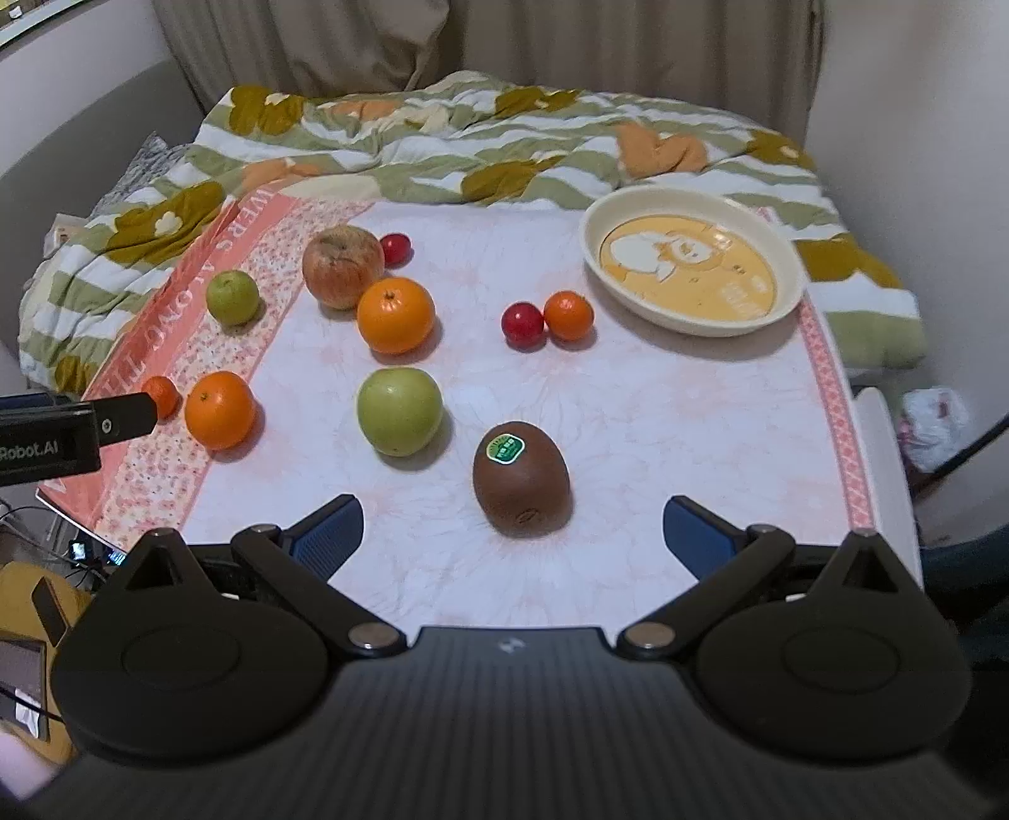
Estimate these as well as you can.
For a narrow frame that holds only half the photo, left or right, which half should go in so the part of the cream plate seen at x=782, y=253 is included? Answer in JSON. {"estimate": "right"}
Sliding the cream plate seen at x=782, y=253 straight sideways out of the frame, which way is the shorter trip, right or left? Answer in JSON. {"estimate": "right"}
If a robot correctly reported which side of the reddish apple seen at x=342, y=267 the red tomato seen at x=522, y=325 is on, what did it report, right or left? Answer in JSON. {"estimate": "right"}
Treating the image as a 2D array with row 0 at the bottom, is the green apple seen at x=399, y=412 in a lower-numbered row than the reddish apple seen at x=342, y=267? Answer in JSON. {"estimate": "yes"}
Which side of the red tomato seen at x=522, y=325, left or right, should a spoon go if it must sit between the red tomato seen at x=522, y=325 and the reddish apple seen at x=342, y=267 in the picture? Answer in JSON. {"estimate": "left"}
